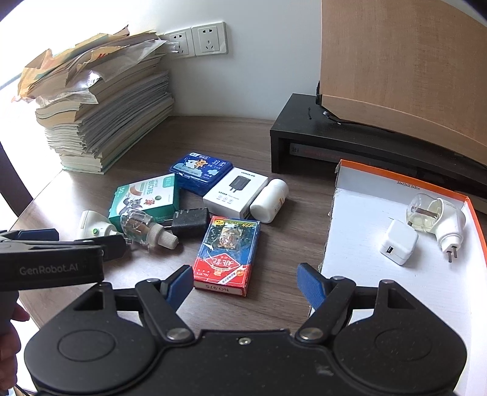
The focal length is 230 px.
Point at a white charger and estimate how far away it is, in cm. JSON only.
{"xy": [398, 247], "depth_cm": 20.7}
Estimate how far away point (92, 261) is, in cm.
9.9
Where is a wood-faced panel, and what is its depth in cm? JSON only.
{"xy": [395, 60], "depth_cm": 22.6}
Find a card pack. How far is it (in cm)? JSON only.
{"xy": [228, 252], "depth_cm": 23.6}
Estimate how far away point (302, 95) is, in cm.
40.6
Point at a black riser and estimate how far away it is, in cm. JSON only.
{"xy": [320, 137], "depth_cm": 28.2}
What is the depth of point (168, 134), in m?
0.494
